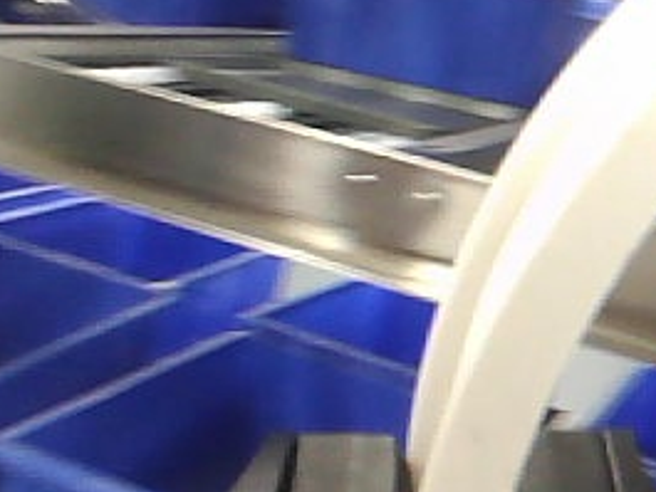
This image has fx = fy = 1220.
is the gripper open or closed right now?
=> it's open
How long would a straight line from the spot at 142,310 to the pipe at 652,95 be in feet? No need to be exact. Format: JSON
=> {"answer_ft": 6}
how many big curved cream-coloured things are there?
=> just one
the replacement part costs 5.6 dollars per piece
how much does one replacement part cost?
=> one replacement part costs 5.6 dollars.
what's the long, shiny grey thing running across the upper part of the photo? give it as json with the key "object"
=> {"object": "metal rail or beam"}
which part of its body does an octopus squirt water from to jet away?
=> an octopus squirts water out of its siphon, a tube-like funnel.
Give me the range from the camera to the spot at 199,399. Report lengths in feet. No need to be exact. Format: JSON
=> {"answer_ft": 6}
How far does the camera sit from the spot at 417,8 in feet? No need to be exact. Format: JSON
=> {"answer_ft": 4}
